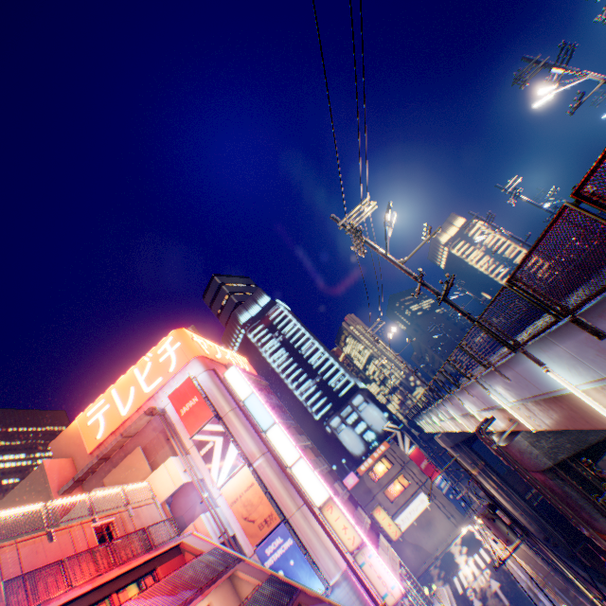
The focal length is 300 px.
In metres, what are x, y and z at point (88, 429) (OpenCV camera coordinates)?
(-20.06, 11.82, 28.34)

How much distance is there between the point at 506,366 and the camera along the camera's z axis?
9.27m

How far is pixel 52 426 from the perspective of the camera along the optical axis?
162ft

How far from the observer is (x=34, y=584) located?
37.2 feet

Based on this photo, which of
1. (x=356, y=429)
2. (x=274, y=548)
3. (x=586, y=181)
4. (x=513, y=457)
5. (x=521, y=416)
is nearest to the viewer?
(x=586, y=181)

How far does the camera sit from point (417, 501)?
4022 centimetres

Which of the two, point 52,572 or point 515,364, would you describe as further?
point 52,572

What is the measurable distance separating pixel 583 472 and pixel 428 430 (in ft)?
107

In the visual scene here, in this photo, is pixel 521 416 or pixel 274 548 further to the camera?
pixel 274 548

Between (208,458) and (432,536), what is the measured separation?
33.2 metres

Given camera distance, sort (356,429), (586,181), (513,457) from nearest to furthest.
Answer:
(586,181)
(513,457)
(356,429)

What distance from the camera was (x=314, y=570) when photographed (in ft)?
65.3

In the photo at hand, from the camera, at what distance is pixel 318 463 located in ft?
108

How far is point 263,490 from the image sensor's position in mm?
22547

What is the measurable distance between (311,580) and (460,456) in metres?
20.2

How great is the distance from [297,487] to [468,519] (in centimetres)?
2830

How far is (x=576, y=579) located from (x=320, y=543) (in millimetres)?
13593

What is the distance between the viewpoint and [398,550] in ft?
128

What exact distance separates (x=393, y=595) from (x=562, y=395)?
20.3 meters

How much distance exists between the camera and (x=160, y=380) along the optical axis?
28.2m

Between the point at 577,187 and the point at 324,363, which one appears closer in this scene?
the point at 577,187

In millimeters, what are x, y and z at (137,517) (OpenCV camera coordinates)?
(-9867, 12807, 18094)

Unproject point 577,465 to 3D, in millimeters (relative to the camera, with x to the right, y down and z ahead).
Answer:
(11089, 6569, 12258)
